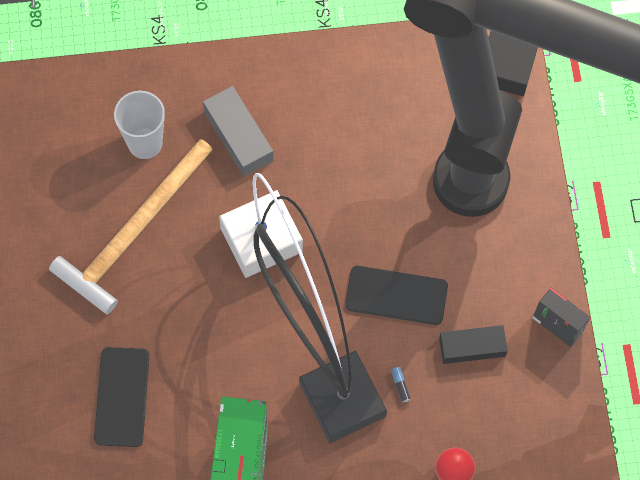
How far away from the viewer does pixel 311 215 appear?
8.956 feet

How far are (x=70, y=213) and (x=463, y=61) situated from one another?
2.354 feet

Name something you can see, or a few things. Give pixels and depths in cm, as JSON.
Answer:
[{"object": "block", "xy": [238, 131], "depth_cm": 273.0}]

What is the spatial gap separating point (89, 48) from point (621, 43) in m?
1.70

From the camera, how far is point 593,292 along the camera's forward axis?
11.501 feet

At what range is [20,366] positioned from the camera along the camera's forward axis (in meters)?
2.65

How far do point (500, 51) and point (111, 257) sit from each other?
0.67 metres

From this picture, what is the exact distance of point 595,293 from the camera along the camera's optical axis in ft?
11.50

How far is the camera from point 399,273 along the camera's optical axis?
8.833ft

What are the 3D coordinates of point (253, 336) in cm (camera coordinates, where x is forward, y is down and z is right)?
(266.5, 14.1, -9.7)

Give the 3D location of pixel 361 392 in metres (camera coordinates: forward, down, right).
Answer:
(2.599, 0.218, 0.059)

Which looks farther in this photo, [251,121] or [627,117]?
[627,117]

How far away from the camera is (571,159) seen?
11.804ft

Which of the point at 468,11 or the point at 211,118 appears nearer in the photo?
the point at 468,11

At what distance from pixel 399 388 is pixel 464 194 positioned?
1.016ft

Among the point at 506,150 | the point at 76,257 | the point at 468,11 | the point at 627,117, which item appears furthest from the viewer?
the point at 627,117

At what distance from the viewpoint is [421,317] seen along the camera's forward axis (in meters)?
2.67

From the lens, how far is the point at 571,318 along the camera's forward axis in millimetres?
2597
